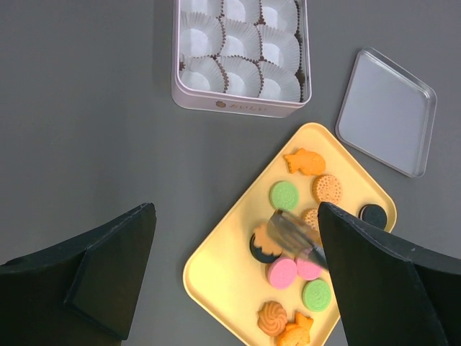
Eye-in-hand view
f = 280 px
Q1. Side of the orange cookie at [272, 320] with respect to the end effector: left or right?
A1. Right.

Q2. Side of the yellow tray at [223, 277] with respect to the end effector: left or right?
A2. Left.

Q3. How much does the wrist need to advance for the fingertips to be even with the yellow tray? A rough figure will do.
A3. 2 in.

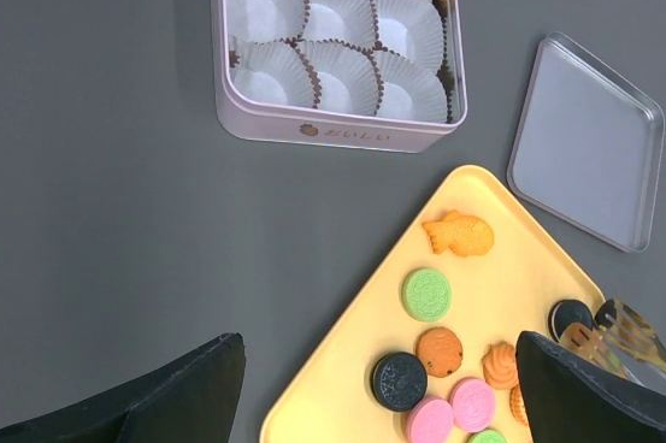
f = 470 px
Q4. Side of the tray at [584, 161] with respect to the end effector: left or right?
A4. Right.

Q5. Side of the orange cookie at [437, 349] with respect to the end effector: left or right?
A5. Right.

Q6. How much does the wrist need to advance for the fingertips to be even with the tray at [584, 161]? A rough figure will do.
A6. 13 in.

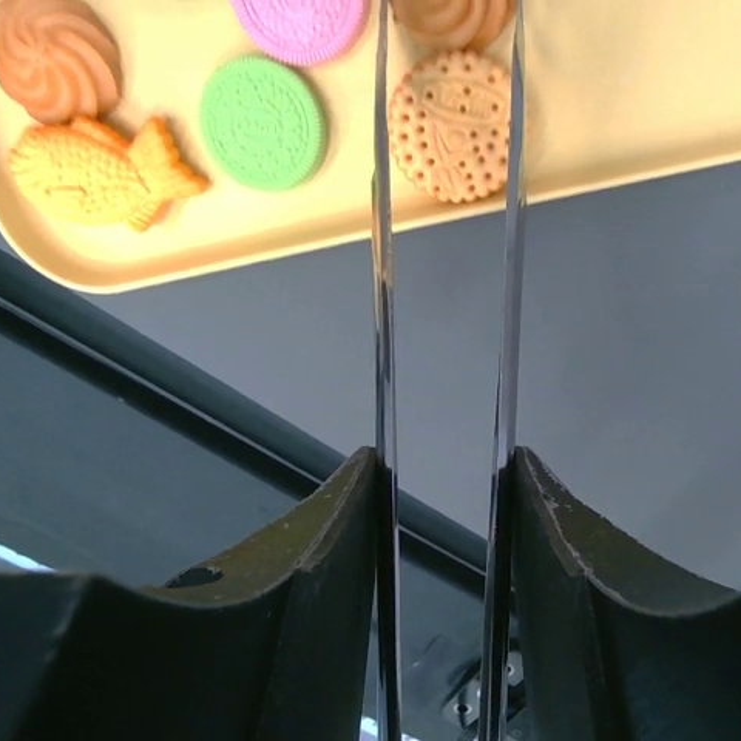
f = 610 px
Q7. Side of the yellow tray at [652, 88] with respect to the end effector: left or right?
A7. Right.

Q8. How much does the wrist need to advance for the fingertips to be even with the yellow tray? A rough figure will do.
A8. 5 in.

